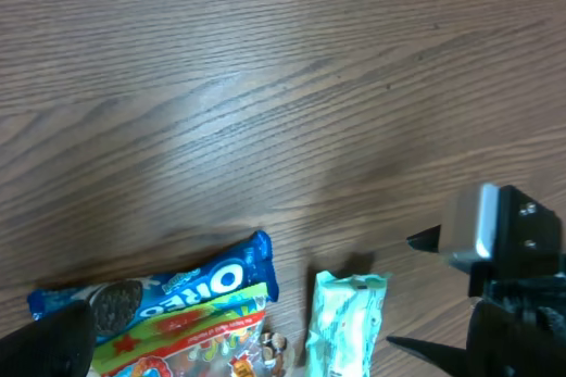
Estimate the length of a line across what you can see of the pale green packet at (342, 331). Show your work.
Physical size ≈ 6.5 cm
Endpoints: (309, 326), (376, 336)
Size in pixels = √((376 − 309)² + (336 − 326)²) = 68 px
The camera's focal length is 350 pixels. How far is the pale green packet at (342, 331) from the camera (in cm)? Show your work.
Depth = focal length × physical size ÷ size in pixels = 350 × 6.5 ÷ 68 = 33.5 cm
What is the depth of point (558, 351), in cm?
6.6
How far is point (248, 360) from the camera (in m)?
0.298
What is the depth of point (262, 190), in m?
0.320
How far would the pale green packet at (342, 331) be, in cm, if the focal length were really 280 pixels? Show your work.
Depth = focal length × physical size ÷ size in pixels = 280 × 6.5 ÷ 68 = 26.8 cm
